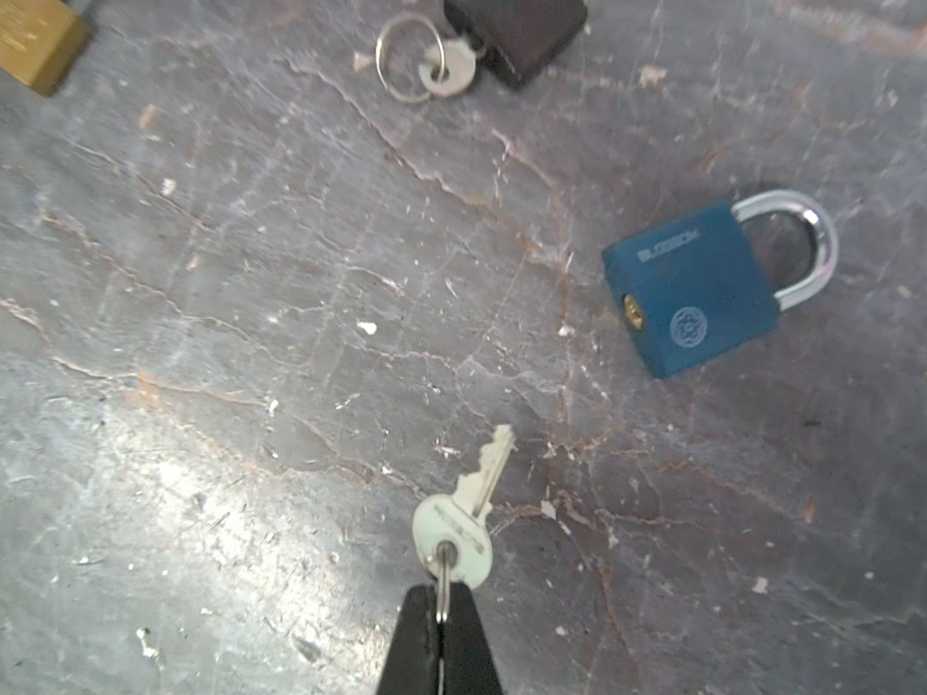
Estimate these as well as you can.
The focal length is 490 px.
Operator: I want to know how far the black padlock at (515, 8) is from the blue padlock at (696, 289). Answer in inches. Reply in plain English.
Robot: About 3.6 inches, straight-line.
Operator: What size is the blue padlock at (696, 289) along its longest edge? Answer in inches. Reply in plain English.
Robot: Around 2.5 inches, longest side.
Operator: What depth does the camera see the blue padlock at (696, 289) at? Answer in inches. Reply in plain English.
Robot: 5.1 inches.
Operator: Estimate the distance between the camera and the black padlock at (515, 8). Answer in inches. Reply in plain English.
Robot: It's about 5.5 inches away.
